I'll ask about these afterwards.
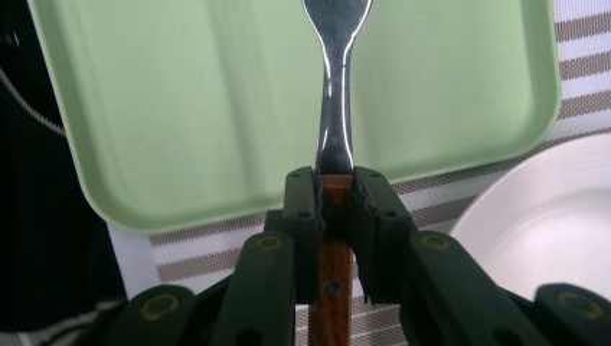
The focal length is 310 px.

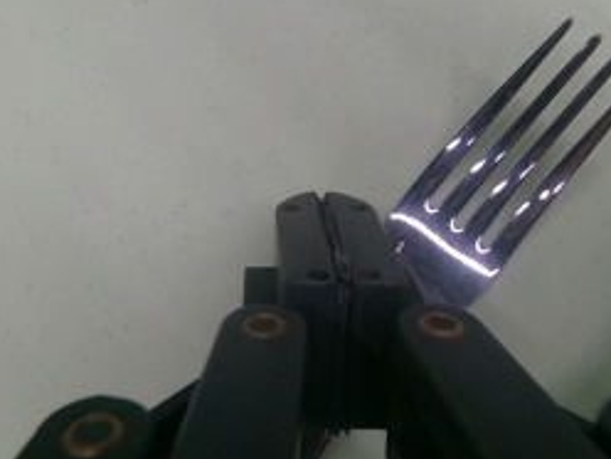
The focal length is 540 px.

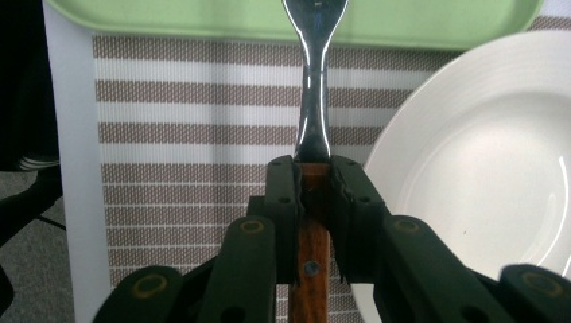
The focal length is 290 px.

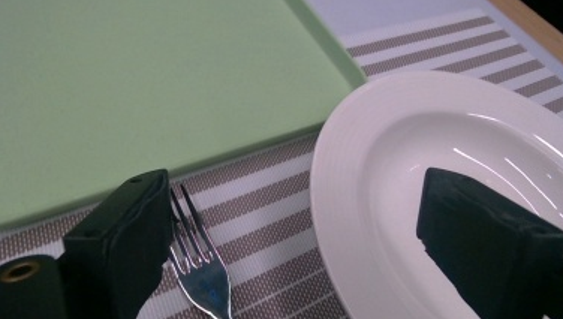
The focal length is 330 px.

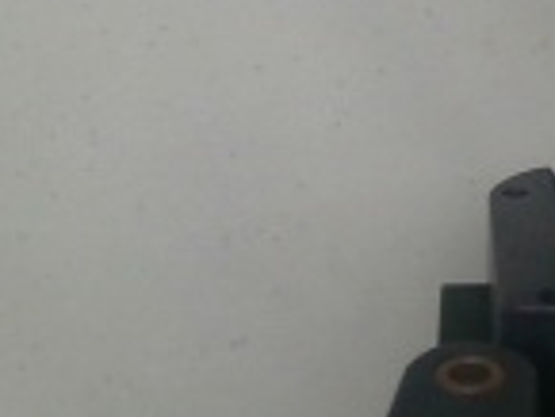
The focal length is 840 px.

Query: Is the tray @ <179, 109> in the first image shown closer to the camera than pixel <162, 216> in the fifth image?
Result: No.
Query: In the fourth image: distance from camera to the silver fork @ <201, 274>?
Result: Roughly 16.0 centimeters.
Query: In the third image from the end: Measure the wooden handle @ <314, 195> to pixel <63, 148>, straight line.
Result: Roughly 14.9 centimeters.
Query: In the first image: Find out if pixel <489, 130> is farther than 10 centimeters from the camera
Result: Yes.
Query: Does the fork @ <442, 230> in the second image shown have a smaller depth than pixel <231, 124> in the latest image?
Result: Yes.
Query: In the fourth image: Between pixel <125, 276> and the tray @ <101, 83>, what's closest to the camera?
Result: Pixel <125, 276>.
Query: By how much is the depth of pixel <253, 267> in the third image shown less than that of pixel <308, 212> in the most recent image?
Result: 6.7 centimeters.
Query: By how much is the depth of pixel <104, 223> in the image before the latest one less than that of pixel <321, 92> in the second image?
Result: 5.5 centimeters.
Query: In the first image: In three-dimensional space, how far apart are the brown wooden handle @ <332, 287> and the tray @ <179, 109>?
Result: Roughly 13.4 centimeters.
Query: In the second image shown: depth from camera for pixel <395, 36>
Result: Roughly 12.2 centimeters.
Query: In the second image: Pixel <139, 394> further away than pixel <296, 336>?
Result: Yes.
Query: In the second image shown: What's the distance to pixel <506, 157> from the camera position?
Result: Roughly 11.8 centimeters.
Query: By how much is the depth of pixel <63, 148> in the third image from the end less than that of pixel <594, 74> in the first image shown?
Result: 3.1 centimeters.
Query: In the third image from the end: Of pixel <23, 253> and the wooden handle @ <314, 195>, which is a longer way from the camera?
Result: Pixel <23, 253>.
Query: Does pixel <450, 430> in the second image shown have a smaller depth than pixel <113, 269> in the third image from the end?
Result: Yes.
